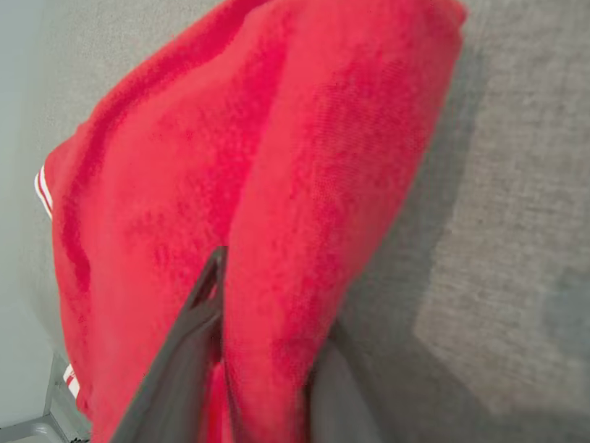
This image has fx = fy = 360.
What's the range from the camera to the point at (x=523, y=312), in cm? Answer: about 9.2 cm
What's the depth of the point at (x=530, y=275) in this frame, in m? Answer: about 0.092 m
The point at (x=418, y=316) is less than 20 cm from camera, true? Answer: yes
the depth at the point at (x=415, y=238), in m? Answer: about 0.108 m
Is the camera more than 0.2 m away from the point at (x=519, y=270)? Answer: no
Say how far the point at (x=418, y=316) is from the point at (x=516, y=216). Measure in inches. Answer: about 1.4 in
